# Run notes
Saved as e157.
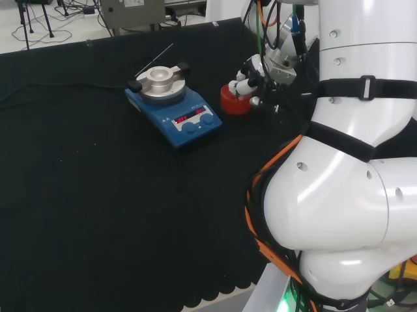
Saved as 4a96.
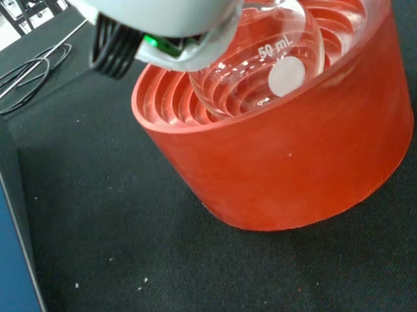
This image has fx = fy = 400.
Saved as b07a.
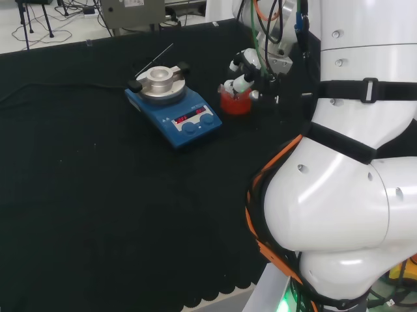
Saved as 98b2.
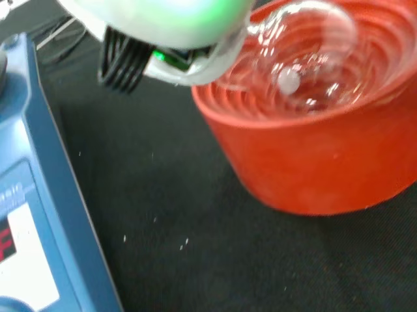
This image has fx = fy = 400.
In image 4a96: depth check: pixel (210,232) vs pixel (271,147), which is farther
pixel (210,232)
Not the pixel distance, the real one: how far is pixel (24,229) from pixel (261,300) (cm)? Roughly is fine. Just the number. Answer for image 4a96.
11
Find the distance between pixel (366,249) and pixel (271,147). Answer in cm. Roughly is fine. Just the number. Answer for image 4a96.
4
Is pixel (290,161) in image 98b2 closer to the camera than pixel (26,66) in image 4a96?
Yep
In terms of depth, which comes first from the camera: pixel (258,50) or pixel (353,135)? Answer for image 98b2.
pixel (353,135)
